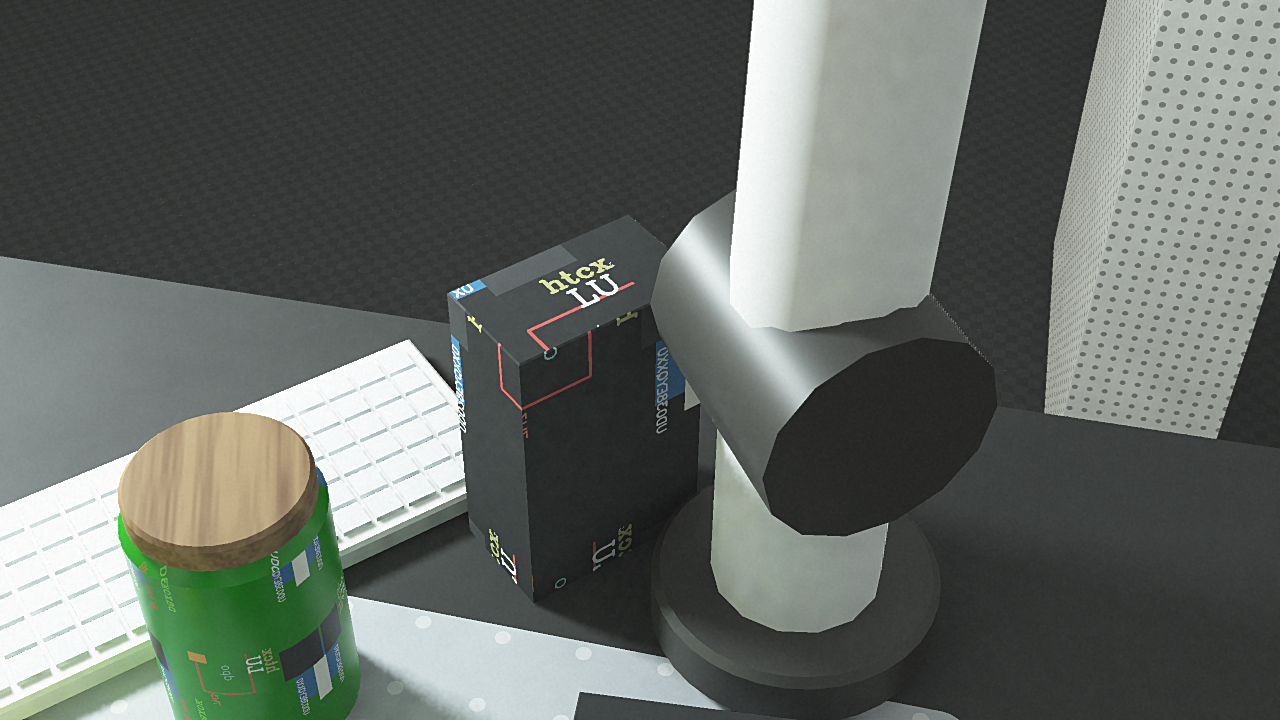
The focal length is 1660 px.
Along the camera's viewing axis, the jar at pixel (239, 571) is 682 mm out.
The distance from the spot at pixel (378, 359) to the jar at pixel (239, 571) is 286 mm.
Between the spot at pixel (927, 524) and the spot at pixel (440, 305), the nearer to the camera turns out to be the spot at pixel (927, 524).
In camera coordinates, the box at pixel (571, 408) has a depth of 772 mm.
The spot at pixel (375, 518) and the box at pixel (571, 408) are 154 mm apart.
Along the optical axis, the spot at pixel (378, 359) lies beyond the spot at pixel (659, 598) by 150 mm.
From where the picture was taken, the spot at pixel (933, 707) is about 797 mm away.
